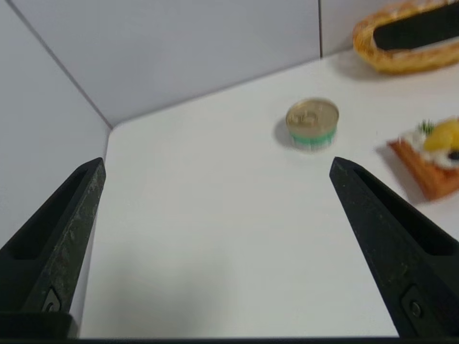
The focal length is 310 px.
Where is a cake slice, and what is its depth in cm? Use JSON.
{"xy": [441, 152], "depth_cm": 30.8}
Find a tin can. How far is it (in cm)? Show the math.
Pixel: (311, 124)
Edges: (285, 117), (336, 128)
Size in the image = sqrt((336 - 285)^2 + (128 - 117)^2) = 52 px
True size: about 6.6 cm
Distance = focal length * true size / size in the image = 310 * 6.6 / 52 = 39.3 cm
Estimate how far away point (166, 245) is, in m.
0.42
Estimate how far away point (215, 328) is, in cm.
33.8
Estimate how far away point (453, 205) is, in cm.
32.1
